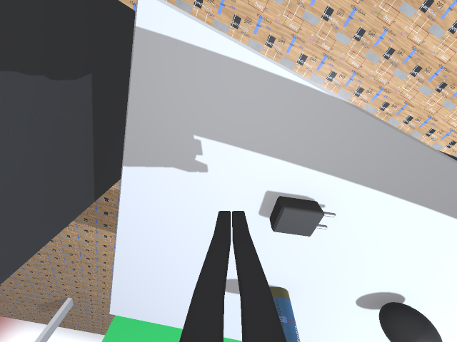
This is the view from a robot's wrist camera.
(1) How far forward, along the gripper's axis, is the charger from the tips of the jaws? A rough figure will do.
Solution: 2 centimetres.
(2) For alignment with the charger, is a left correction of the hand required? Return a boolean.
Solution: False
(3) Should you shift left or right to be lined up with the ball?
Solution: Right.
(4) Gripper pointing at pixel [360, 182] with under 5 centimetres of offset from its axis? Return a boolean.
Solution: False
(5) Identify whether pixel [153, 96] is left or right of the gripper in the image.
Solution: Left.
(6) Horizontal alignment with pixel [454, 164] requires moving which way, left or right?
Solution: Right.
